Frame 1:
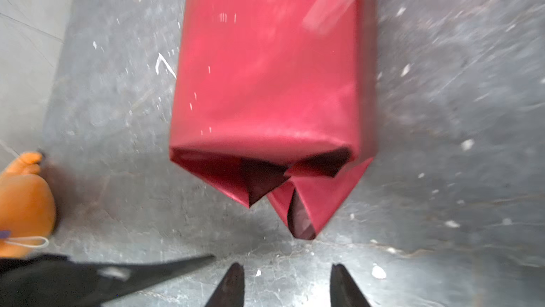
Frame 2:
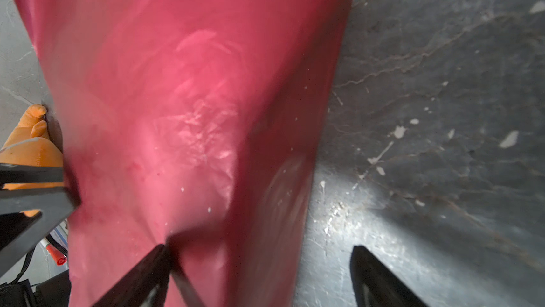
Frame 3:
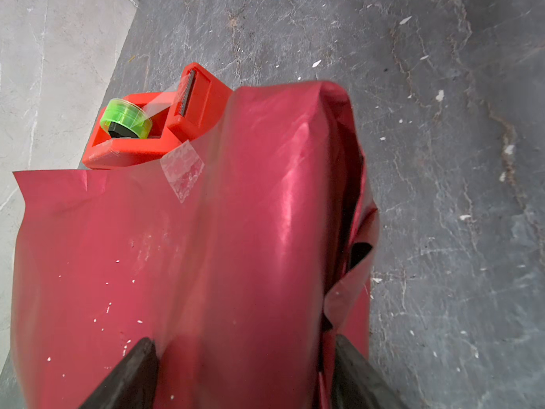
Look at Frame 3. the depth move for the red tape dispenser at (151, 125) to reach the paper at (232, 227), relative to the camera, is closer
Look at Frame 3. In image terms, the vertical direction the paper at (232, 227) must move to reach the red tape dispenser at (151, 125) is up.
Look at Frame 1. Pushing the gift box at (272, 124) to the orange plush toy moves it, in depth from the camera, farther
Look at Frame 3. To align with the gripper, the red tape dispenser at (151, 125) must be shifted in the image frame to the right.
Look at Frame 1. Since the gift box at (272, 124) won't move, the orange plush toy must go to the right in the image to meet it.
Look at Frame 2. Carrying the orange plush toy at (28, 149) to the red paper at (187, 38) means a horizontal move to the right in the frame.
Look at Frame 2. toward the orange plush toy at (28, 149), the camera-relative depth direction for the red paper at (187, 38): farther
